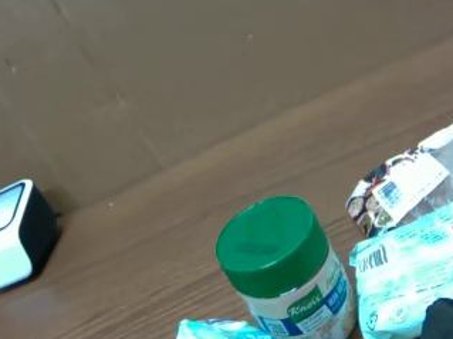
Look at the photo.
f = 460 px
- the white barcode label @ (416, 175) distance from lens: 32.6 cm
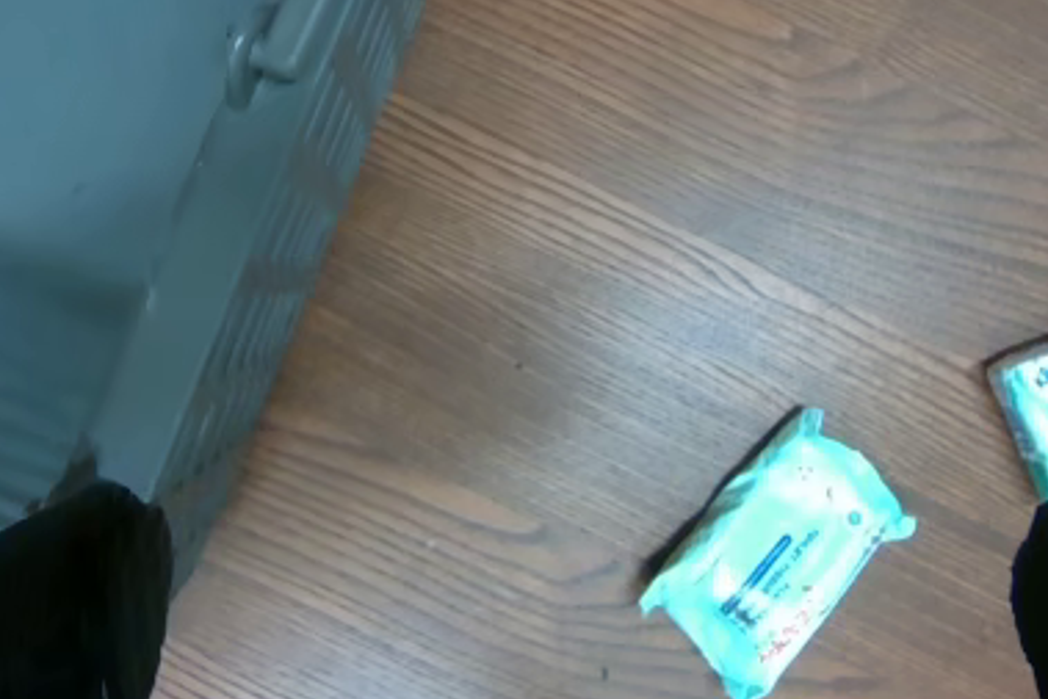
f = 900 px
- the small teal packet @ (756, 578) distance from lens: 41.8 cm
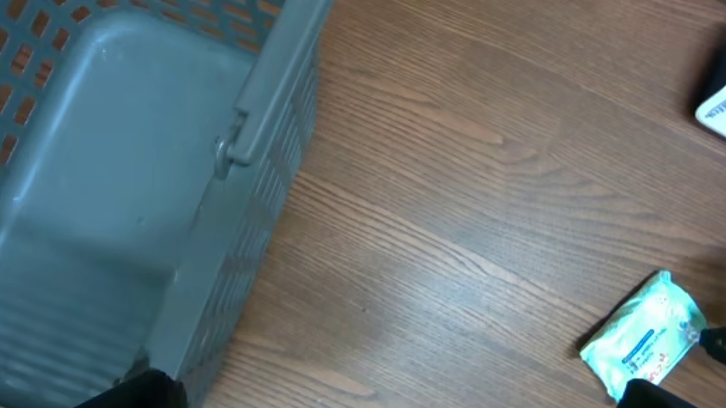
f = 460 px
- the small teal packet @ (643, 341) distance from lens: 43.5 cm
